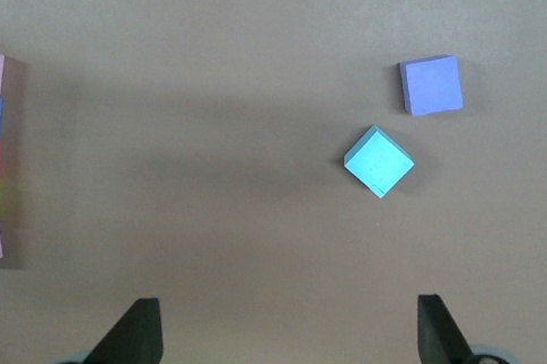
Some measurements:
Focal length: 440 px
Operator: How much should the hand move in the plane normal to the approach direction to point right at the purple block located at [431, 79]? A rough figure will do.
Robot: right: 0.14 m / up: 0.09 m
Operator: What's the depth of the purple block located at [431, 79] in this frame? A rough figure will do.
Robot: around 0.50 m
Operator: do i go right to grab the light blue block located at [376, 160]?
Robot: yep
